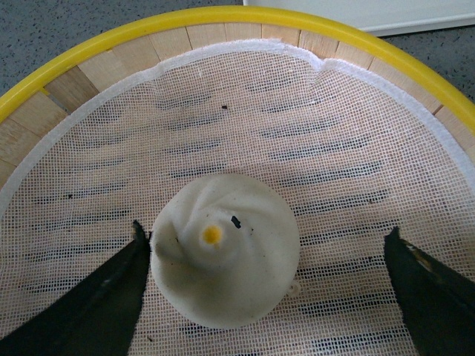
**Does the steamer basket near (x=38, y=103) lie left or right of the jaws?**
left

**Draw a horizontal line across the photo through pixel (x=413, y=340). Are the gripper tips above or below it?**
above

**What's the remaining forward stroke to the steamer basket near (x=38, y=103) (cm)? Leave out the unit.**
5

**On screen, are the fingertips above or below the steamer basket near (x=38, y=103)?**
below

